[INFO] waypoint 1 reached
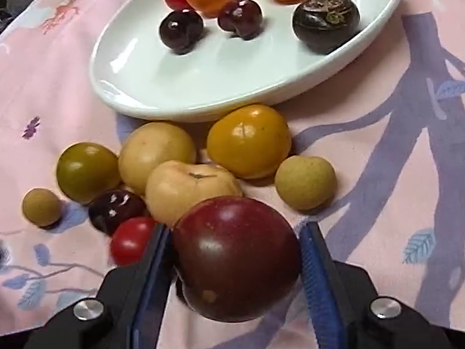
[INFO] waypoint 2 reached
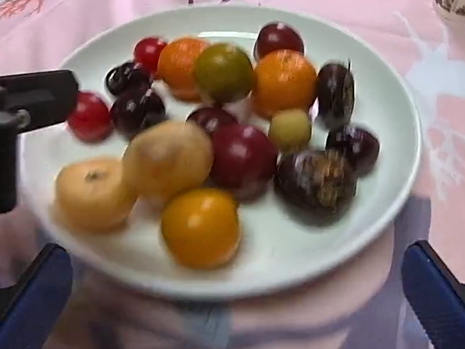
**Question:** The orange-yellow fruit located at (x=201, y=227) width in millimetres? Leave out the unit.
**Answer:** 38

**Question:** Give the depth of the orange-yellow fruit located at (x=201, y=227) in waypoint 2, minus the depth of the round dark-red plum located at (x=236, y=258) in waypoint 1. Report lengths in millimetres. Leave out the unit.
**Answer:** 68

